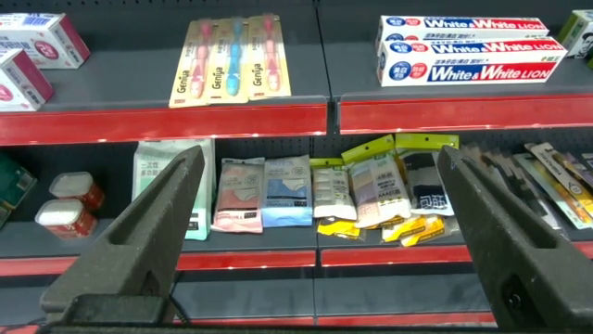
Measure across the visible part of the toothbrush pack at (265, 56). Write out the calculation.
Physical size ≈ 5.0 cm
Endpoints: (249, 58), (284, 54)
Size in pixels = √((284 - 249)² + (58 - 54)²) = 35 px
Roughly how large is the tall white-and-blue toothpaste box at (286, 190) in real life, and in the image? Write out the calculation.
Physical size ≈ 17.3 cm
Endpoints: (285, 157), (288, 225)
Size in pixels = √((288 - 285)² + (225 - 157)²) = 68 px
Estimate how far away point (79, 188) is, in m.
0.72
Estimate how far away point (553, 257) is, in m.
0.07
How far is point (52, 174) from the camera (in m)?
0.83
